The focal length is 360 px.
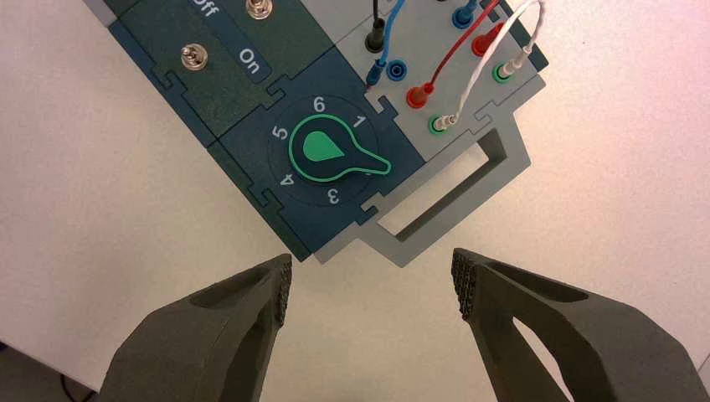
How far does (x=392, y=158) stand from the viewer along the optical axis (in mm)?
242

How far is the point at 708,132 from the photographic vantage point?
0.338m

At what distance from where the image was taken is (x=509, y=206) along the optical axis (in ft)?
1.100

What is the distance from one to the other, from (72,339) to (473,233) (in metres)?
0.387

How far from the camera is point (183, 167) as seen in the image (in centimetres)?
32.1

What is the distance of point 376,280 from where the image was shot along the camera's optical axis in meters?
0.334

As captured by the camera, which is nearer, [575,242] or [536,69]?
[536,69]

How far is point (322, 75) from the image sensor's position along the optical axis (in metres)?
0.236

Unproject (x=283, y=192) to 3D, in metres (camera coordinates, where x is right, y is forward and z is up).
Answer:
(-0.044, 0.240, 0.007)

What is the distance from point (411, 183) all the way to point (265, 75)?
121 millimetres

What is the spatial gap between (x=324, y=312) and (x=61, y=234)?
0.250m

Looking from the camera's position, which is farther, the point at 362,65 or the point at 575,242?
the point at 575,242

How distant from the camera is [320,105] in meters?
0.237

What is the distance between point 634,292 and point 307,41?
0.380 meters

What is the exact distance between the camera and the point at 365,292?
33.5 cm

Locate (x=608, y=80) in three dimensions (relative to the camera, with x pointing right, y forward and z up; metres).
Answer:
(0.242, 0.331, 0.115)

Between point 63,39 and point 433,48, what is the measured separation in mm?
317

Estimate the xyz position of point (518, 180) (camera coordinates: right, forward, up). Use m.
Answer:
(0.159, 0.334, 0.021)

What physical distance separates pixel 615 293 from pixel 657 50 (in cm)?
23.3

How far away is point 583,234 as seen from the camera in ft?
1.114

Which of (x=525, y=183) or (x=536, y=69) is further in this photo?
(x=525, y=183)
